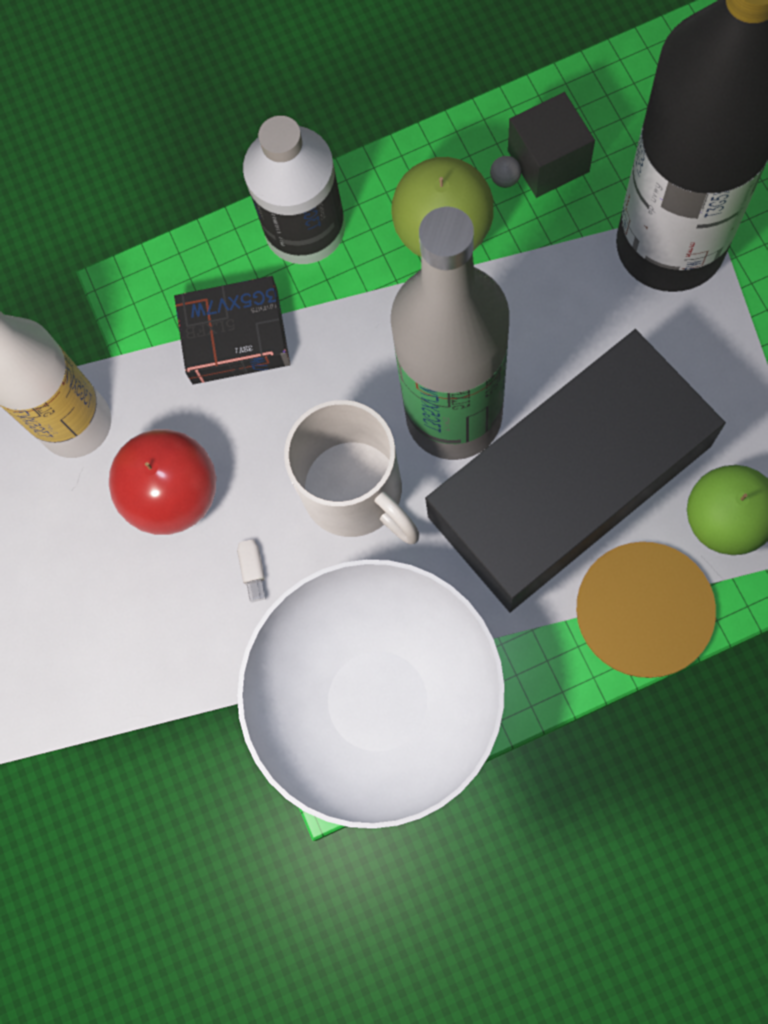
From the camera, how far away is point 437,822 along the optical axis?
1538 millimetres

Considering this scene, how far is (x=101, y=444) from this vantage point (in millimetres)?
973

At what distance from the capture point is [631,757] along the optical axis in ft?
5.059

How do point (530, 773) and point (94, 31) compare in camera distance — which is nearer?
point (530, 773)

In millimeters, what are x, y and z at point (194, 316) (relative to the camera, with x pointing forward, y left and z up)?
(966, 150, 154)

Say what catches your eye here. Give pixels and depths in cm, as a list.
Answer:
- bottle (451, 342): 74.9 cm

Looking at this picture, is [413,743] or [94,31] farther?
[94,31]

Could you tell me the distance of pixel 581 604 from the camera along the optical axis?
910 millimetres

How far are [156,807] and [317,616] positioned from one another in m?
0.775

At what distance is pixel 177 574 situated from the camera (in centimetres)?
94.2

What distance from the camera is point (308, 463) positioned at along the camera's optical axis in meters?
0.941

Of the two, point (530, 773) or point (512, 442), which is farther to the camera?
point (530, 773)

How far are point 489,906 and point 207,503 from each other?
816 mm

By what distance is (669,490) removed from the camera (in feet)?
3.056

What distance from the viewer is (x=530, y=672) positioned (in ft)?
2.969

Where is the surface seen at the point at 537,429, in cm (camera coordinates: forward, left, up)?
(88.9, -11.1, 6.0)

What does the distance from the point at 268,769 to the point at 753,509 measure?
1.258ft

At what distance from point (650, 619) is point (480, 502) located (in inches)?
6.14
